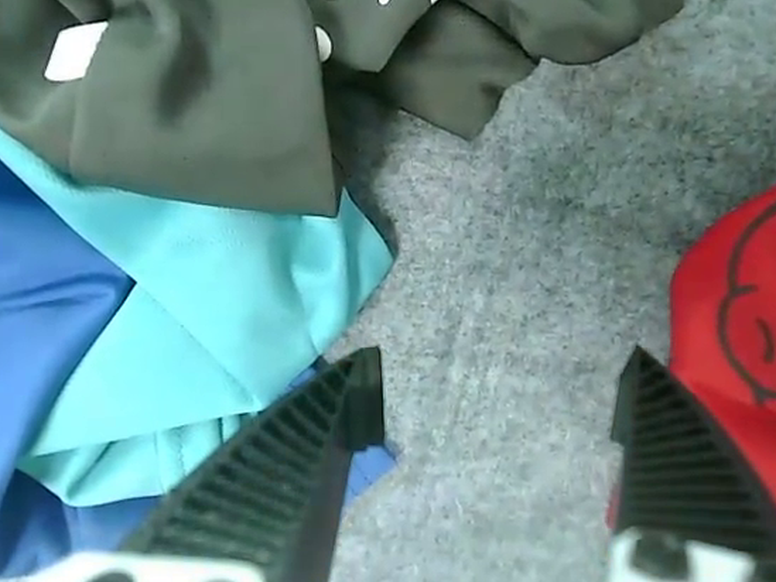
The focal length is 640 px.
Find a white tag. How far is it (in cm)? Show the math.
Position in the image: (77, 41)
Opposite edges: (60, 80), (85, 24)
Span in pixels = sqrt((85 - 60)^2 + (80 - 24)^2) = 61 px
Physical span: about 1.4 cm
Depth = focal length * physical span / span in pixels = 640 * 1.4 / 61 = 14.7 cm
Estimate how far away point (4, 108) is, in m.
0.132
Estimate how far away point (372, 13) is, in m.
0.154
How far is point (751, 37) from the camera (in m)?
0.186
